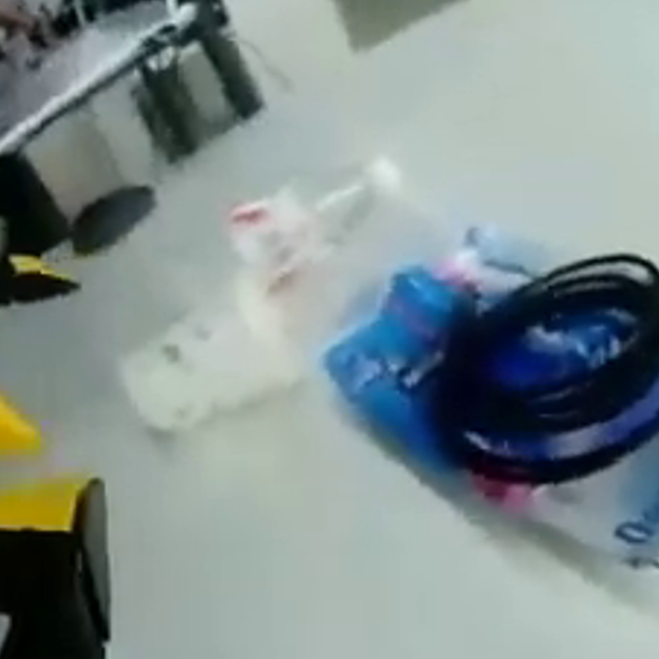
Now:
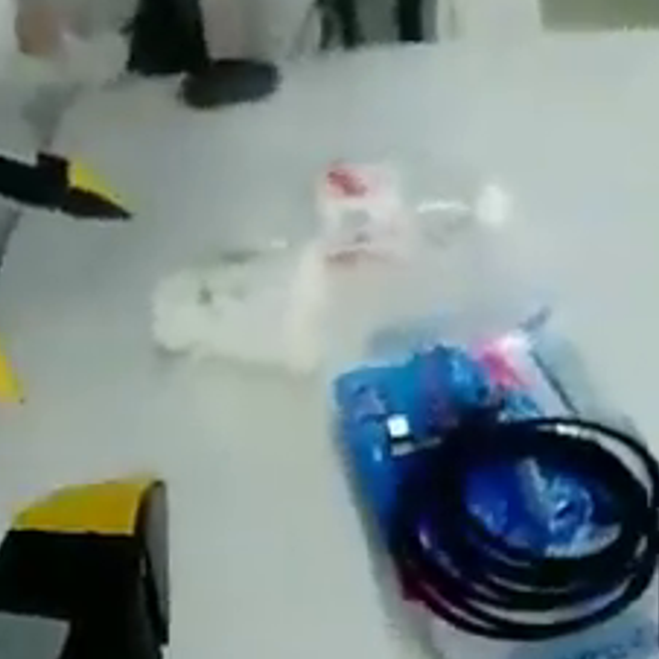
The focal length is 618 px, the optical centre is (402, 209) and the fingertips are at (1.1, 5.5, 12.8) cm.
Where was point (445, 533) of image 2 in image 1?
[495, 422]
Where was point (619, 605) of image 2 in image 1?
out of view
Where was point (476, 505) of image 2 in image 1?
[507, 379]
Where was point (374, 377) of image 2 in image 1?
[356, 342]
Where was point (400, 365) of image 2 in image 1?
[374, 321]
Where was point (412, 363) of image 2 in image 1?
[383, 314]
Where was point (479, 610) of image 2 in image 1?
[563, 458]
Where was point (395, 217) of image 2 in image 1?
[303, 222]
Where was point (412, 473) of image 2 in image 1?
[435, 394]
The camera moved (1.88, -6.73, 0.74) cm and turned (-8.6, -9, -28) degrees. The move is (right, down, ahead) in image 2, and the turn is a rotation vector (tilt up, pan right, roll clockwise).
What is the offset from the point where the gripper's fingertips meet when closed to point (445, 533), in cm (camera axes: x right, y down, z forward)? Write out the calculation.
Same point in image 1: (495, 422)
Lens distortion: too large to triangulate
Estimated depth ≈ 21.6 cm
Right of the camera ≈ 1.7 cm
Down from the camera ≈ 12.6 cm
Offset = (right, down, depth) − fingertips = (1.7, 12.6, 21.6) − (1.1, 5.5, 12.8) = (0.6, 7.1, 8.8) cm
Between the fingers? no
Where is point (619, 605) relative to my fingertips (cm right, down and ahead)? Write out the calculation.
Same point in image 1: out of view, so can't triangulate
Estimated depth ≈ 18.5 cm
Right of the camera ≈ 8.1 cm
Down from the camera ≈ 14.8 cm
Offset = (right, down, depth) − fingertips = (8.1, 14.8, 18.5) − (1.1, 5.5, 12.8) = (7.0, 9.3, 5.7) cm
Between the fingers? no
